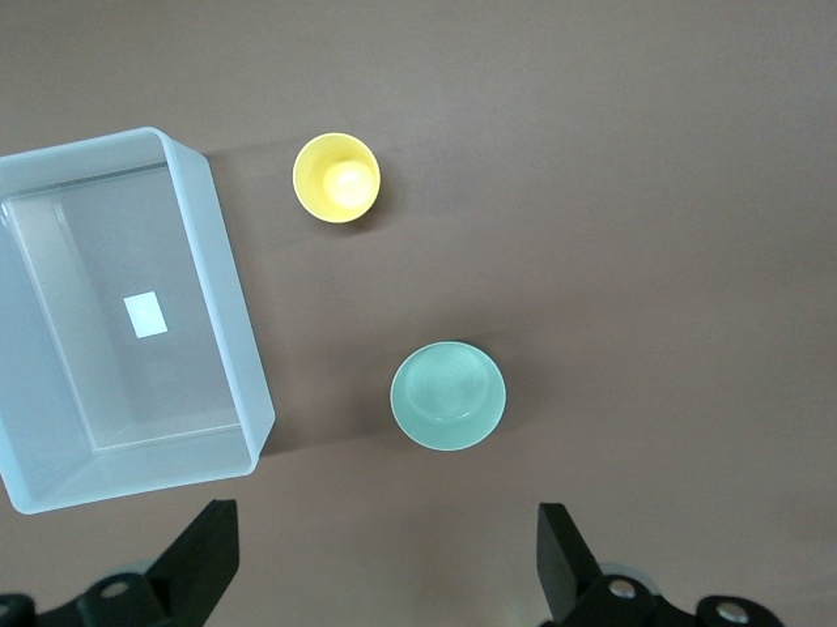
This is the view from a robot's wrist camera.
**Determine whether the mint-green bowl at (449, 388) lies to the right or left of the gripper in image coordinates. Answer in JSON.**
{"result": "right"}

**Would the gripper be moving toward the yellow cup if it traveled left? Answer in JSON.**
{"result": true}

**Toward the mint-green bowl at (449, 388), does the yellow cup need to move up or down in the image? Answer in JSON.**
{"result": "down"}

**Does the gripper undershoot the yellow cup with its fingertips when it advances 80 centimetres in its pointing direction? Answer in JSON.**
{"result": false}

